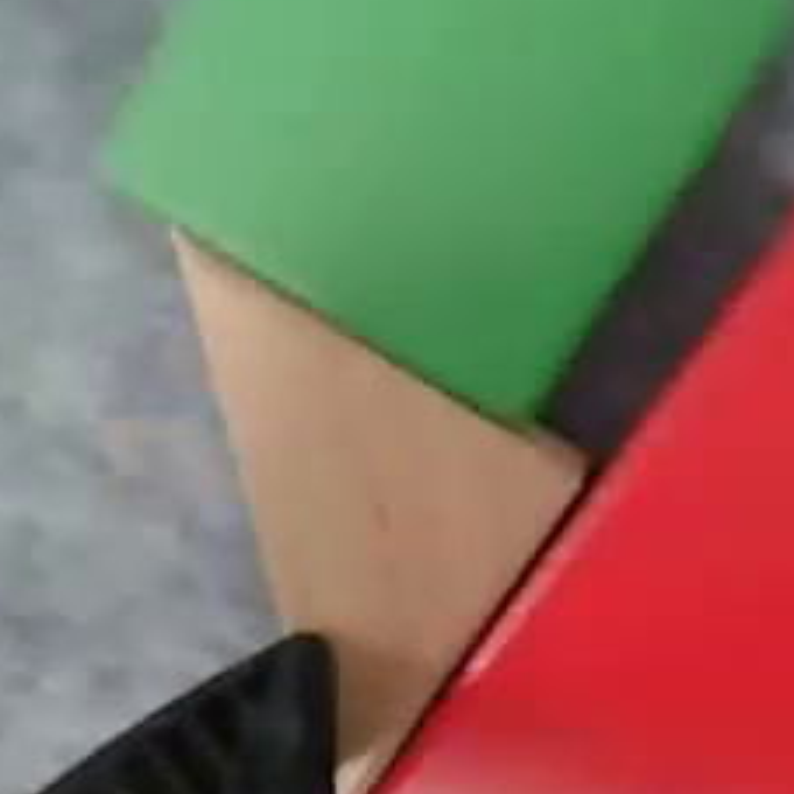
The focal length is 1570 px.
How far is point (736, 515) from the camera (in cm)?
10.9
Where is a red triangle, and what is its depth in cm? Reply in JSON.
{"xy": [704, 662], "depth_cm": 11.1}
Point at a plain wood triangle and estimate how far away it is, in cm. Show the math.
Pixel: (372, 498)
Opposite edges: (257, 528), (560, 443)
Span in the image = √((560 - 257)² + (528 - 443)²) = 315 px
Real span ≈ 2.4 cm
Depth = focal length · real span / span in the image = 1570 · 2.4 / 315 = 12.0 cm
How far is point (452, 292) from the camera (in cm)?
11.0
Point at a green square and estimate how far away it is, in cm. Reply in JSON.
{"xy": [445, 64], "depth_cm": 10.6}
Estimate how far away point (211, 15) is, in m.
0.107
